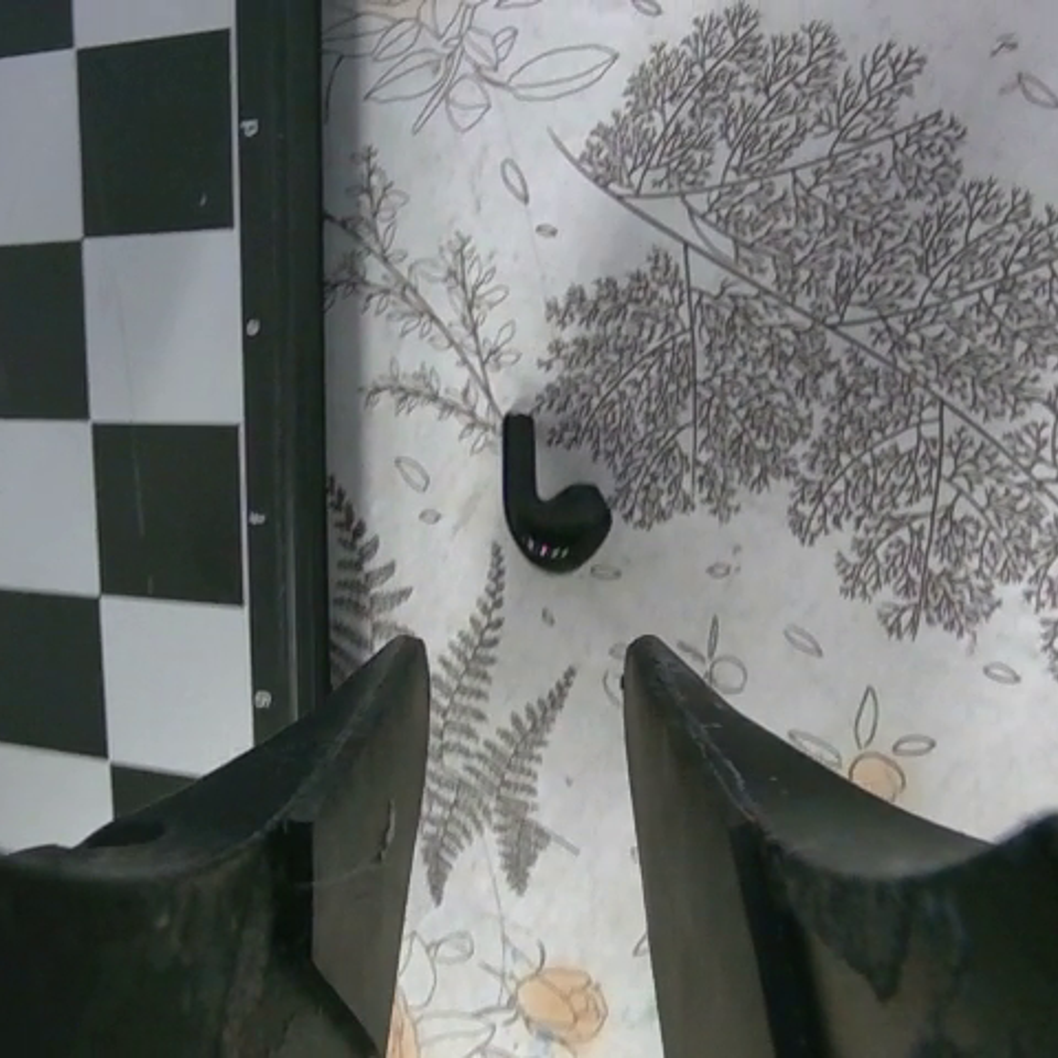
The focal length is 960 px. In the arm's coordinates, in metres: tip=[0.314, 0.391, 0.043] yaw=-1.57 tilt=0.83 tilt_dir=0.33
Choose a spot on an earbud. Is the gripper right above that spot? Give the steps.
Earbud: pixel (563, 527)
Spot straight below the gripper: (589, 617)
Error right in the picture ≈ -0.002 m
Error up in the picture ≈ 0.018 m
Picture right, in the arm's axes = (cos(yaw), sin(yaw)) = (cos(-1.57), sin(-1.57)) = (0.001, -1.000)
Picture up, in the arm's axes = (-sin(yaw), cos(yaw)) = (1.000, 0.001)
Move = error right * picture right + error up * picture up = -0.002 * (0.001, -1.000) + 0.018 * (1.000, 0.001) = (0.018, 0.002) m
New position = tip + move = (0.314, 0.391) + (0.018, 0.002) = (0.332, 0.393) m
Distance to move = sqrt(0.018^2 + 0.002^2) = 0.018 m
Lined up (within 0.02 m)? 0.018 < 0.02, so yes
